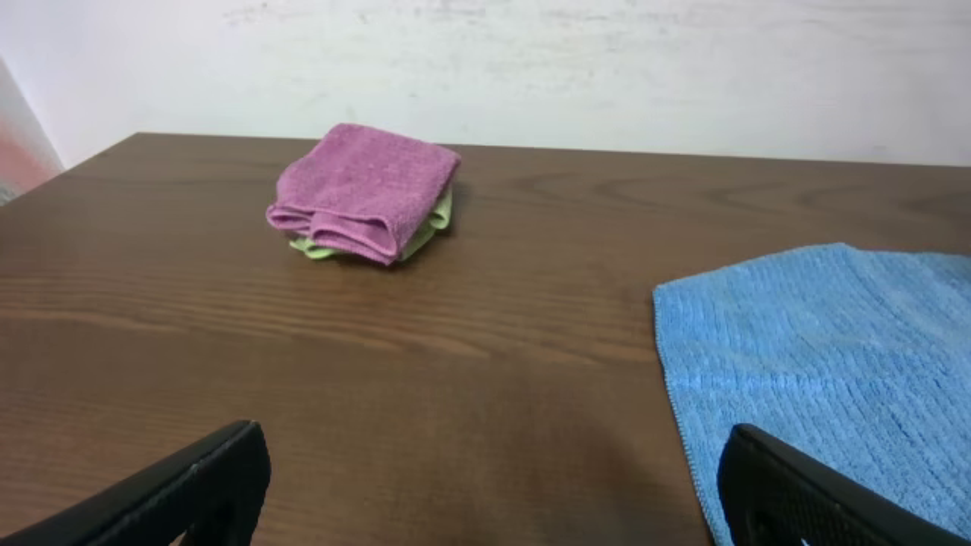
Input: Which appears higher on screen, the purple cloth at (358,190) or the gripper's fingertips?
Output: In the picture, the purple cloth at (358,190) appears higher than the gripper's fingertips.
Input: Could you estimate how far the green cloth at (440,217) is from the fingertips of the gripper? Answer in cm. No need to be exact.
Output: The gap is 34 centimeters.
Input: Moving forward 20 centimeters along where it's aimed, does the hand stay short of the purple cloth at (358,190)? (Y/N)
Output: Y
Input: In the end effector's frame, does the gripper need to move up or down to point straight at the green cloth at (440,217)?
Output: The gripper should go down.
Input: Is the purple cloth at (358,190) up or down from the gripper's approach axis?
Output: It's down in the gripper's frame.
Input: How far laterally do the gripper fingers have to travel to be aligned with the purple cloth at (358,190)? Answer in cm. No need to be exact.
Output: It comes to 11 centimeters left.
